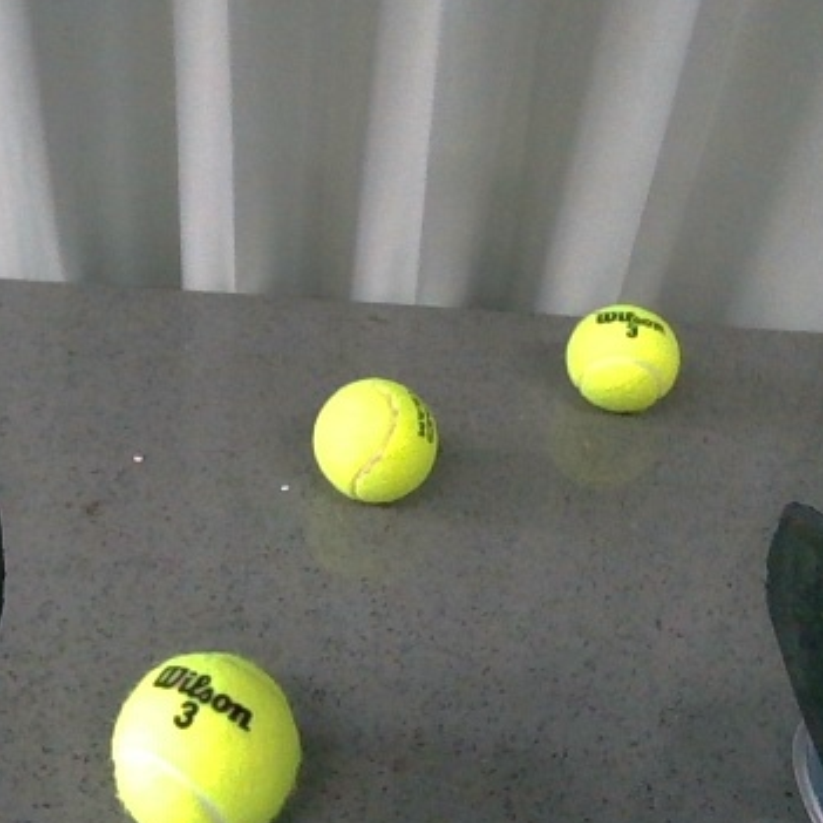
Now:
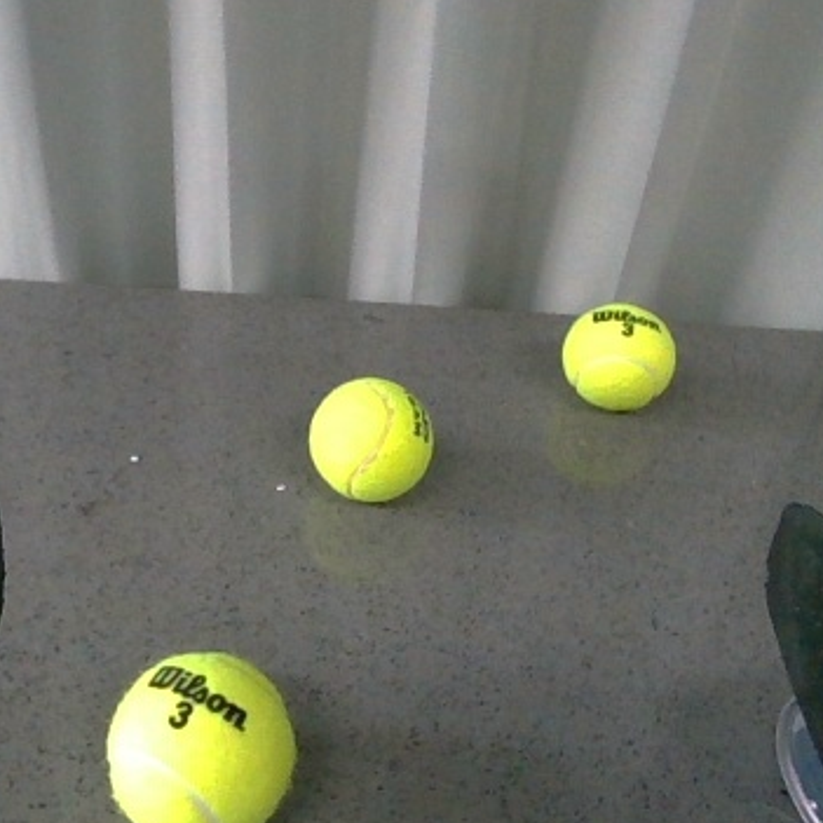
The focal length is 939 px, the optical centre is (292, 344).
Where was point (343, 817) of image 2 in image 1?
[347, 817]
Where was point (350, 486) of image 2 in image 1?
[354, 487]
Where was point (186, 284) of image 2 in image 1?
[189, 285]
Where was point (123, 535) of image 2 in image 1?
[127, 535]
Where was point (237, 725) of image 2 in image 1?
[242, 725]
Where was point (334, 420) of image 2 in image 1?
[338, 421]
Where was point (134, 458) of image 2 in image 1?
[138, 458]
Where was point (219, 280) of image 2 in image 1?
[222, 280]
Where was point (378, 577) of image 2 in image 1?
[382, 578]
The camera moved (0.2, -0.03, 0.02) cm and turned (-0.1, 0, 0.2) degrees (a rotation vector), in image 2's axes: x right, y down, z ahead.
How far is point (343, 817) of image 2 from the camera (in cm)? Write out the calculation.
Same point in image 1: (347, 817)
Lens distortion: small
Without the rotation = (347, 817) rotated by (0.1, 0, -0.2) degrees = (349, 815)
Disparity in x = 349 - 343 = 6 px, too small to triangulate
Depth by eye ≈ 35.9 cm
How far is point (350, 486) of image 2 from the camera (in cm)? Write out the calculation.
Same point in image 1: (354, 487)
Lens distortion: small
Without the rotation = (354, 487) rotated by (0.1, 0, -0.2) degrees = (354, 485)
Disparity in x = 354 - 350 = 4 px, too small to triangulate
Depth by eye ≈ 49.7 cm
